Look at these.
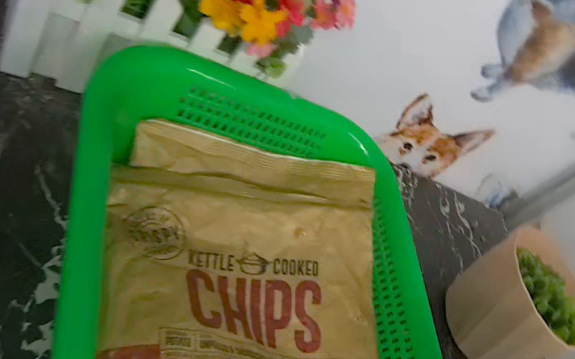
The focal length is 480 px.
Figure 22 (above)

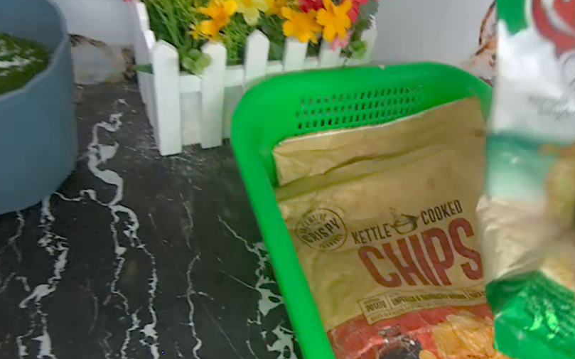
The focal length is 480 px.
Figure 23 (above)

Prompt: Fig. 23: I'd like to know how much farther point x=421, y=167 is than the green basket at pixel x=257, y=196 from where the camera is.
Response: 3.6 inches

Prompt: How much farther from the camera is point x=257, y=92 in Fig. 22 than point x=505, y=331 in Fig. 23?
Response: 7.5 inches

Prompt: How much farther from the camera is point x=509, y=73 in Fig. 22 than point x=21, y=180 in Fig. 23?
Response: 6.6 inches

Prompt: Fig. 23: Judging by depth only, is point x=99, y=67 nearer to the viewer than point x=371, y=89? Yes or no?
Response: no

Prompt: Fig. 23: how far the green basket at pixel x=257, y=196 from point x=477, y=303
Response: 7.6 inches

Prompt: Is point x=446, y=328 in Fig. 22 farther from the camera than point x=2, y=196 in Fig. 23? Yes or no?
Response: yes

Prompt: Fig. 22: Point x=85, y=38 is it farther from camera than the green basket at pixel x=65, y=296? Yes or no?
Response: yes

